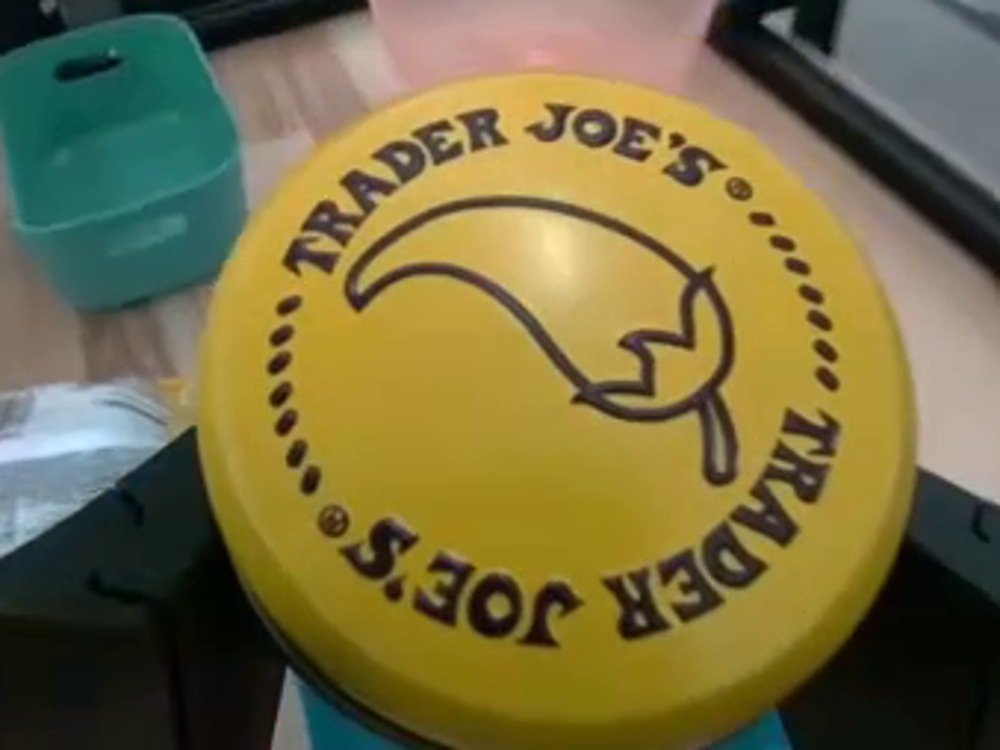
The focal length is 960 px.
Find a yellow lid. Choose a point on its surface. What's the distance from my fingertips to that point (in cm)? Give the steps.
Where the fingertips would meet: at (524, 418), depth ≈ 10.9 cm
Yellow lid: at (556, 394), depth ≈ 5.9 cm
Ahead = object depth - fingertip depth = 5.9 - 10.9 = -5.0 cm
Right of the fingertips ≈ -0.3 cm
Down from the fingertips ≈ -1.0 cm
Total distance = √(ahead² + right² + down²) = √((-5.0)² + (-0.3)² + (-1.0)²) = 5.1 cm
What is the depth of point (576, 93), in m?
0.071
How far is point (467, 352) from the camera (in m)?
0.061
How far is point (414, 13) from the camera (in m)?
0.504
